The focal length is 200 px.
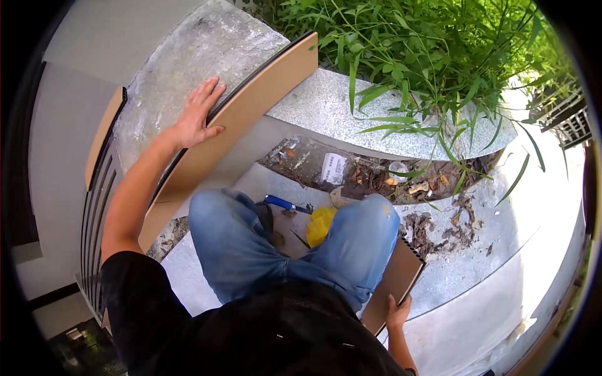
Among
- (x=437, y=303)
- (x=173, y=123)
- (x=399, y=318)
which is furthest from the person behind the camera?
(x=437, y=303)

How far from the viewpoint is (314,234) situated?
0.736 meters

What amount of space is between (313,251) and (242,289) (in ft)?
0.844

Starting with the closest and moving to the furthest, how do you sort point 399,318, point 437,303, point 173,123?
point 173,123, point 399,318, point 437,303

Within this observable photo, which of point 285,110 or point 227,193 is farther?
point 285,110

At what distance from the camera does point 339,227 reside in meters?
0.570

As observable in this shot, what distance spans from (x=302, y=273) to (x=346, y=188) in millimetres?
460

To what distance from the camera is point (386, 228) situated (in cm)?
50.1

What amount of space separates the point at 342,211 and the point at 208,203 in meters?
0.381

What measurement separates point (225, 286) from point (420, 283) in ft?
2.992

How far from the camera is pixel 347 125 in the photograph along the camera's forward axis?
1.626 feet

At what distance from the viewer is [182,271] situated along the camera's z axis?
99.8 centimetres

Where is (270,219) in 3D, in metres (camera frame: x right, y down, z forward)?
(-0.143, 0.125, 0.826)

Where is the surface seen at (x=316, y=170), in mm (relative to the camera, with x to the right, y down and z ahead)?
(58, -90, 879)

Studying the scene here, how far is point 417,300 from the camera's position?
78.6 centimetres

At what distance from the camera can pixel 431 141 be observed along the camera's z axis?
1.517 feet

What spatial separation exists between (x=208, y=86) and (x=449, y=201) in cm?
104.5

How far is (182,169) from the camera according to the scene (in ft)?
1.406

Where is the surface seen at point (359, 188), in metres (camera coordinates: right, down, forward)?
(0.251, -0.008, 0.840)

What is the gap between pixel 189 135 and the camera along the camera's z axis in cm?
34.5

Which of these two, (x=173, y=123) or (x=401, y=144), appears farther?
(x=401, y=144)

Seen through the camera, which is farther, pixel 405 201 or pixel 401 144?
pixel 405 201

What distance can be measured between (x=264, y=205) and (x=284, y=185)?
125 millimetres
